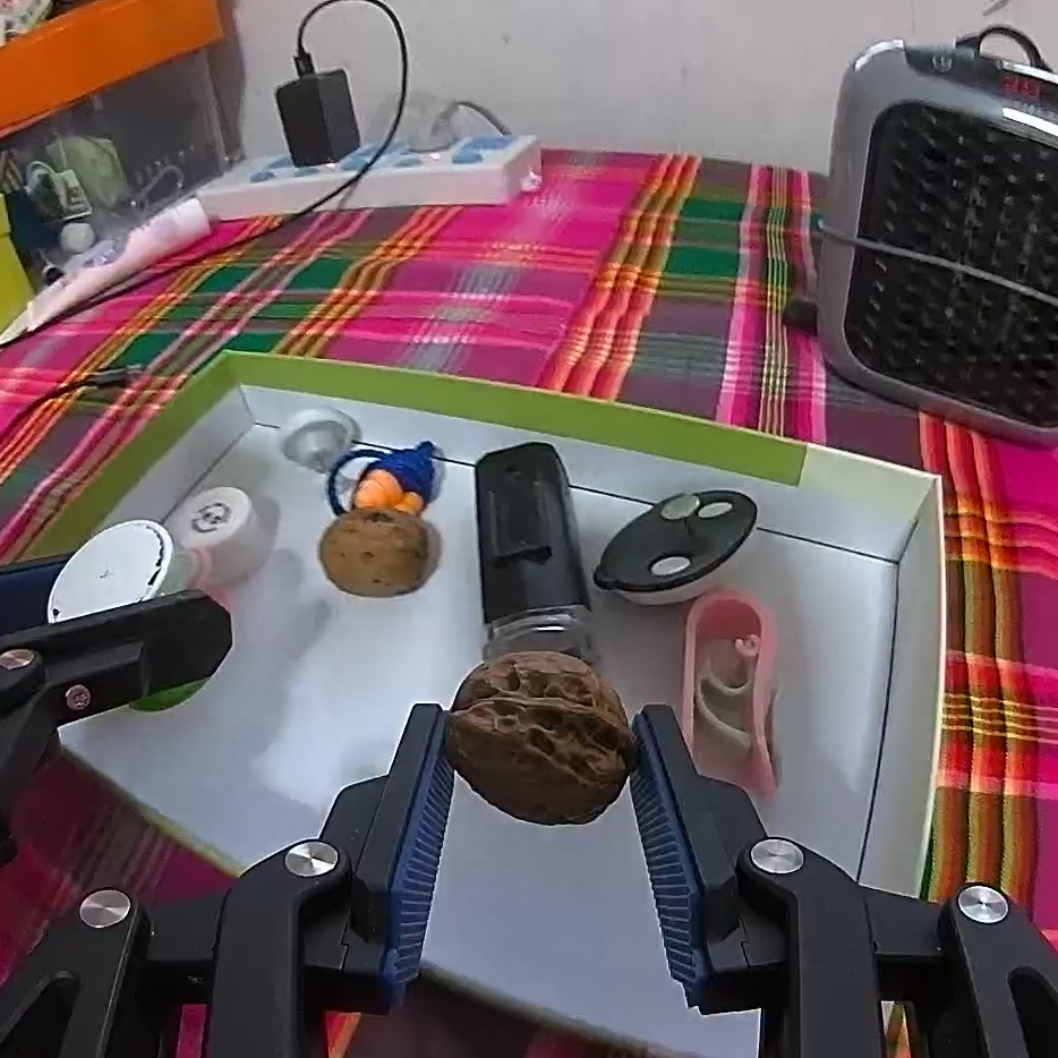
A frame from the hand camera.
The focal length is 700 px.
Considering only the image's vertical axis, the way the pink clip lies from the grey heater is down.
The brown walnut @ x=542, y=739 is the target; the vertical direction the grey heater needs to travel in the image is down.
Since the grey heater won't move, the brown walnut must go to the right in the image to meet it.
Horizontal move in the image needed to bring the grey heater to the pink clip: left.
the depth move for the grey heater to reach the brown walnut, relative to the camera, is closer
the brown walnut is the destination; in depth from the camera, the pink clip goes closer
